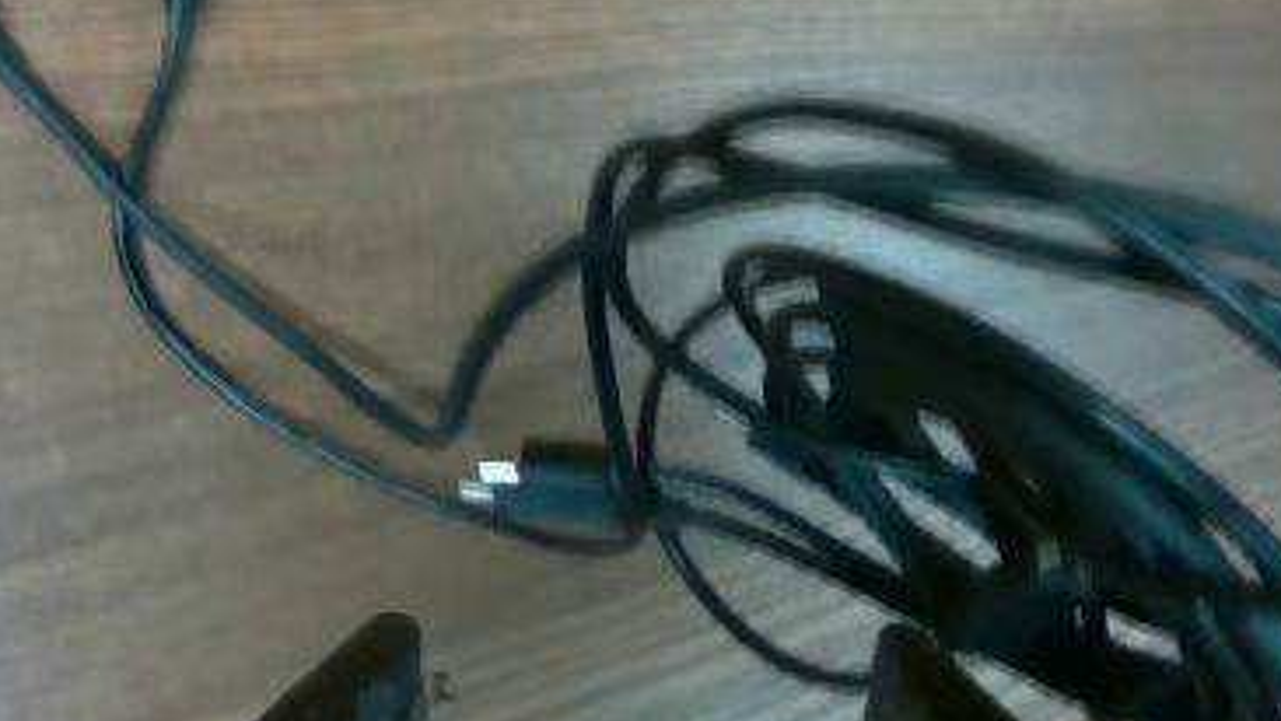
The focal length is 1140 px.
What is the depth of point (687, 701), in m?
0.280
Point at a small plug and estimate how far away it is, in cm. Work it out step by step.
Pixel: (544, 491)
Edges: (478, 478), (614, 492)
Apparent size = sqrt((614 - 478)^2 + (492 - 478)^2) = 137 px
True size: about 3.4 cm
Depth = focal length * true size / apparent size = 1140 * 3.4 / 137 = 28.3 cm
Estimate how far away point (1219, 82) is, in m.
0.397
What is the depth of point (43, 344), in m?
0.214
